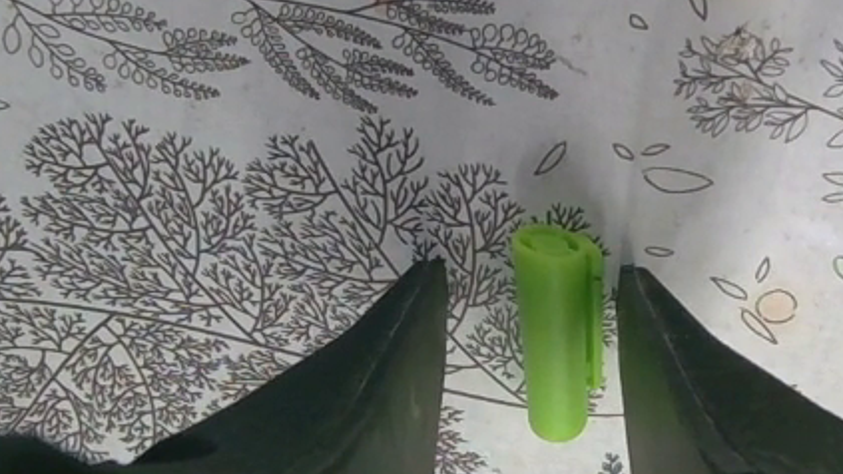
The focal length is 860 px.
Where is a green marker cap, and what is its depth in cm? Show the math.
Pixel: (557, 333)
Opposite edges: (521, 333), (602, 333)
Size in the image = 602 - 521 = 81 px
Physical size ≈ 1.5 cm
Distance from the camera = focal length × physical size / size in the image = 860 × 1.5 / 81 = 15.9 cm
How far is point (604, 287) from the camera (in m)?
0.151
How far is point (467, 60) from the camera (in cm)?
13.1
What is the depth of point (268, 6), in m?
0.128
